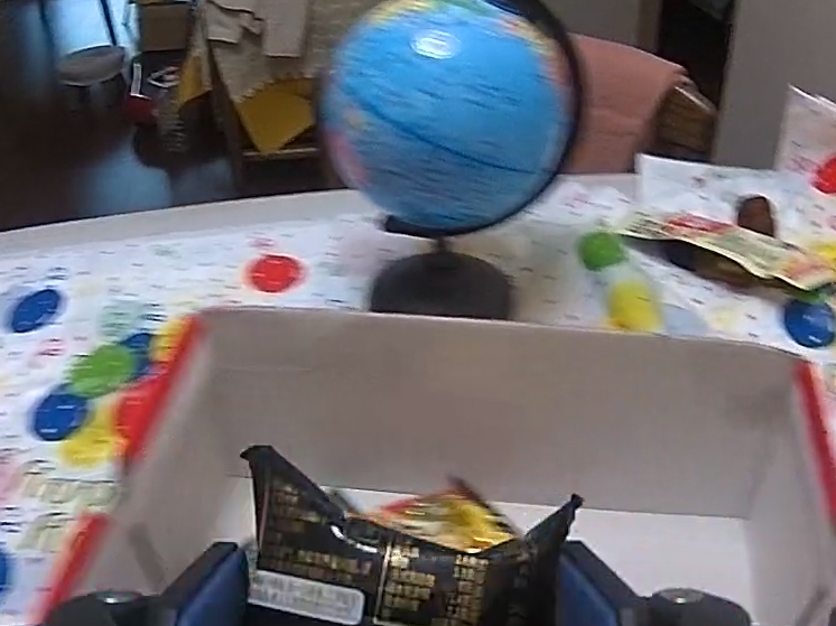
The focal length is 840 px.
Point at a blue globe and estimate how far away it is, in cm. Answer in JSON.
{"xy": [447, 109], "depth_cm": 41.0}
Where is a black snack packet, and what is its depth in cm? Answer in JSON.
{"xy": [378, 625], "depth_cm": 13.0}
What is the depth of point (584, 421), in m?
0.382
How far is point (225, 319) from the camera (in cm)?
37.5
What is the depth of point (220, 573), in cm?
12.2
